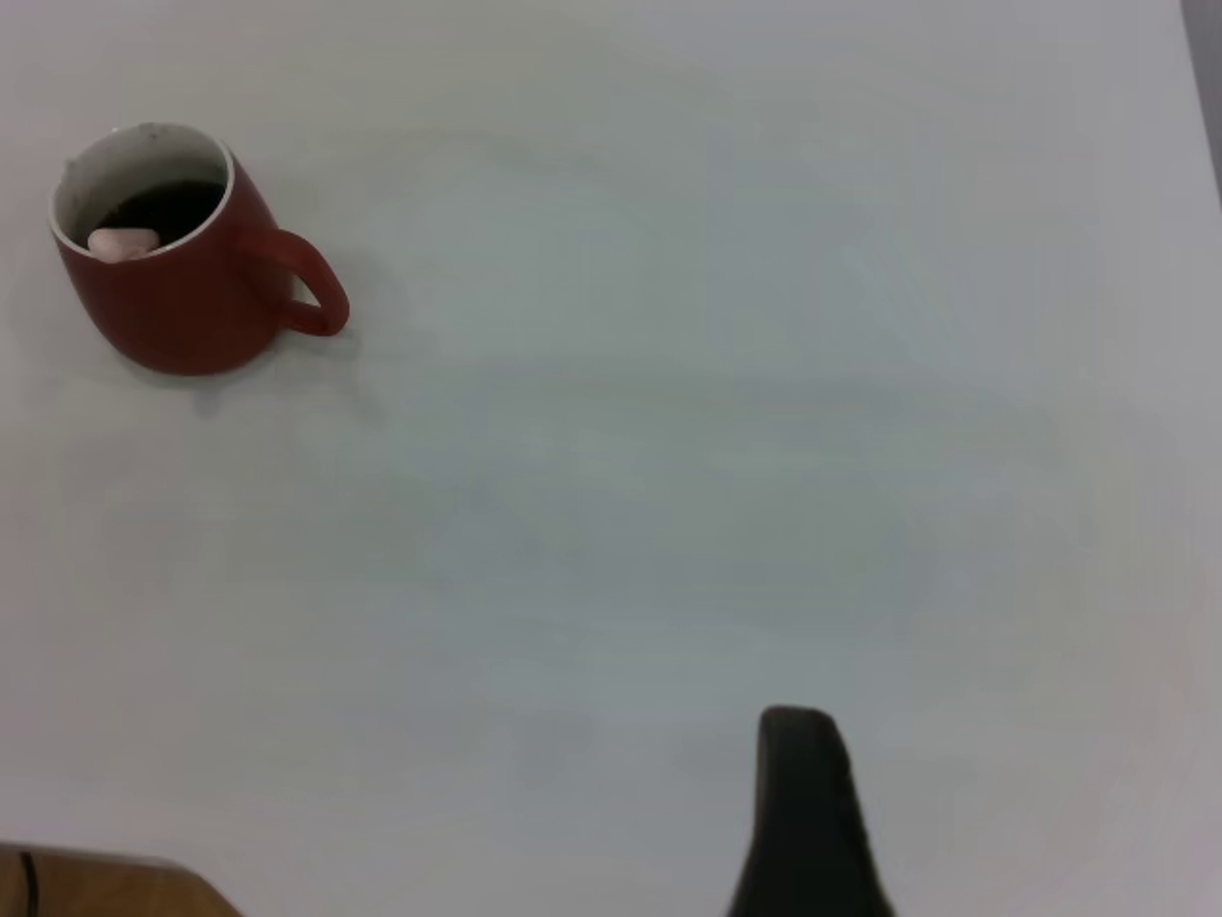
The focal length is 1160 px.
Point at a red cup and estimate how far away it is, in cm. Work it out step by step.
Pixel: (182, 316)
Edge pixels: (103, 335), (262, 197)
Apparent span = √((262 − 103)² + (335 − 197)²) = 211 px
Actual span ≈ 10.2 cm
Distance = focal length × actual span ÷ apparent span = 1160 × 10.2 ÷ 211 = 56.1 cm
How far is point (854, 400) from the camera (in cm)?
56.5
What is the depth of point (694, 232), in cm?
61.4
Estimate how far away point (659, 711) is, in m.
0.491
